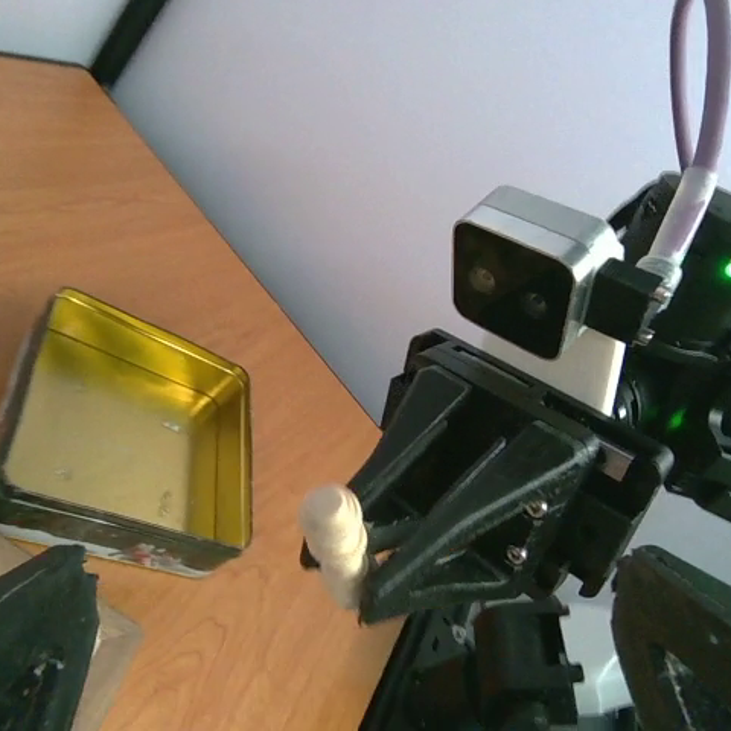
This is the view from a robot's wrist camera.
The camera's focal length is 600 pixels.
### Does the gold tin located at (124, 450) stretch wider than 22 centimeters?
no

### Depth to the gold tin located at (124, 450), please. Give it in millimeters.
448 millimeters

